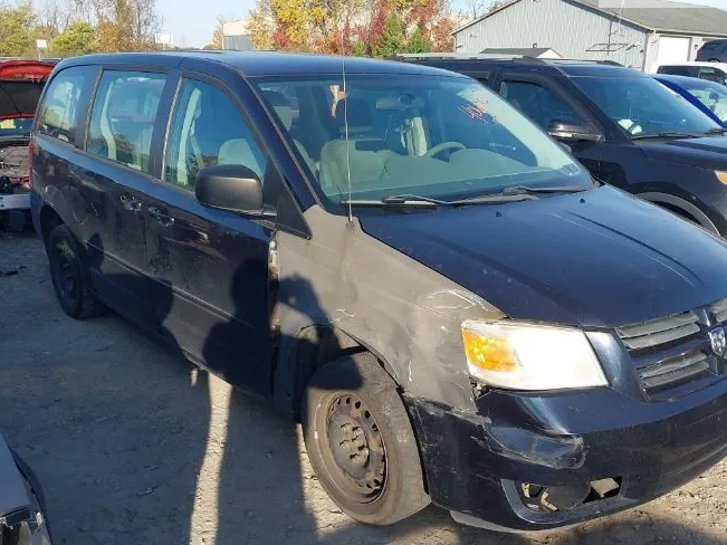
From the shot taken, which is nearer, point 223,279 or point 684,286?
point 684,286

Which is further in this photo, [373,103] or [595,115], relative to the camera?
[595,115]

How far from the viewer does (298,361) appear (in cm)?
324

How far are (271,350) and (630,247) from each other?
1.61 meters

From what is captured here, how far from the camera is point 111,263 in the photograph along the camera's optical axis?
469 centimetres

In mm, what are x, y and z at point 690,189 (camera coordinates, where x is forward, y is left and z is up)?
(5338, -2371, 603)

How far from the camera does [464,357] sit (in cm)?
253

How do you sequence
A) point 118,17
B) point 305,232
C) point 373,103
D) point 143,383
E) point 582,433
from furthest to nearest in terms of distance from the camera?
point 118,17, point 143,383, point 373,103, point 305,232, point 582,433

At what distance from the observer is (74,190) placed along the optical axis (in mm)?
5008

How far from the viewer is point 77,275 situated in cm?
534

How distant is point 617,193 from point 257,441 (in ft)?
7.34

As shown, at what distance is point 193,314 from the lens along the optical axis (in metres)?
3.88

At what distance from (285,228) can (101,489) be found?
59.3 inches

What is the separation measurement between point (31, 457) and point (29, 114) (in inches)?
258

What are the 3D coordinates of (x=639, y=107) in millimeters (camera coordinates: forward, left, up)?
(6195, -2305, 1374)

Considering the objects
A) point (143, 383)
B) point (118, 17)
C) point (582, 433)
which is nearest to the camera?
point (582, 433)

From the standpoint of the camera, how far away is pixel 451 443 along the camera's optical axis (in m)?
2.57

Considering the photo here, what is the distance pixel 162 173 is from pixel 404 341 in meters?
1.98

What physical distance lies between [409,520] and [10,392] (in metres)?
2.67

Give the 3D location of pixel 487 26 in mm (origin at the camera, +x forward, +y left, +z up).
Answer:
(43249, -7159, 14175)

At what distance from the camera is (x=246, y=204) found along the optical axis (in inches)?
125

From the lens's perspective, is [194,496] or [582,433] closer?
[582,433]

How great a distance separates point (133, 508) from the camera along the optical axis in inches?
130
